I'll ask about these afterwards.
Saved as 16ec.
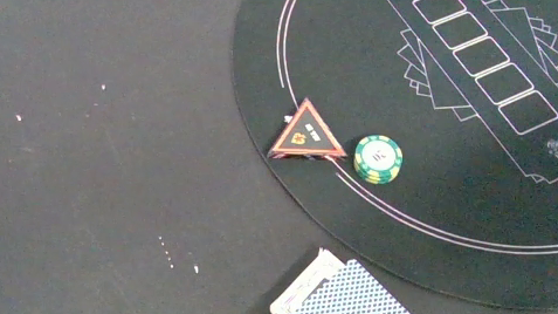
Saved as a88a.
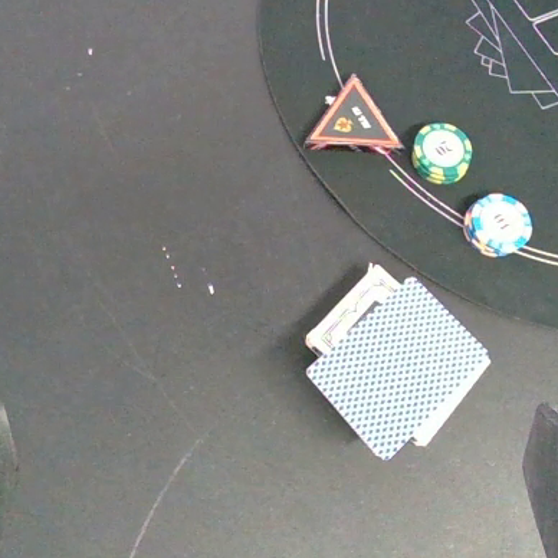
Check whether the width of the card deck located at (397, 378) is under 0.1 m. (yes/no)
yes
